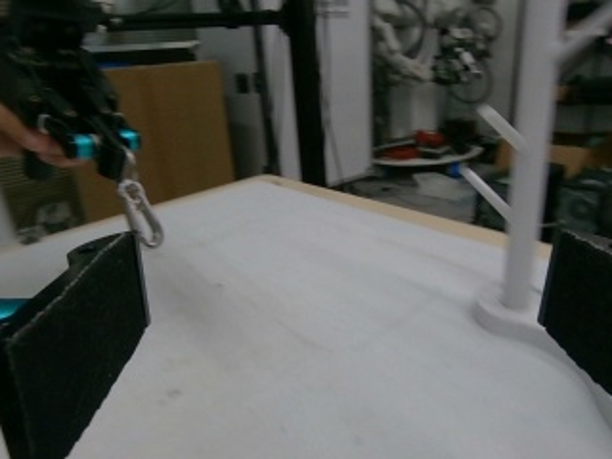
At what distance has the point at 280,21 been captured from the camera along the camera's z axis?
4.502 ft

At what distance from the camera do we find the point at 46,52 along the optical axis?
0.29 meters

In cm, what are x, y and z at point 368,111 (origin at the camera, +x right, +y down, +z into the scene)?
(39.9, -75.6, 268.1)

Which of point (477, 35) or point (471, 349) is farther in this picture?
point (477, 35)

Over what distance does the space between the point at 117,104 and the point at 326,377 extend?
0.25 meters

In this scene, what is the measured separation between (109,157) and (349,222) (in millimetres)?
337

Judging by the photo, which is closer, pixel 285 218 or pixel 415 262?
pixel 415 262

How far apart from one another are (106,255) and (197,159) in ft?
6.89

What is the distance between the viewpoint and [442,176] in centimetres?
276.6

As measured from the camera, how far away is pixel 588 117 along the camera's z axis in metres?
2.58

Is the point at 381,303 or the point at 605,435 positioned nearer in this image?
the point at 605,435

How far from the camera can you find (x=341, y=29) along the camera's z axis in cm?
237.4

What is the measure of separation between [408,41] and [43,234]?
2.54 meters

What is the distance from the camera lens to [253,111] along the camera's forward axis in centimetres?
235.5

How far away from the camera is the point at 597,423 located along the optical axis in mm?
230

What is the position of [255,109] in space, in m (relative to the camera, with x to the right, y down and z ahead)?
(-0.287, -0.675, 2.343)

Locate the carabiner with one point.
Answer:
(140, 217)

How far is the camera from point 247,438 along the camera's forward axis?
0.24m
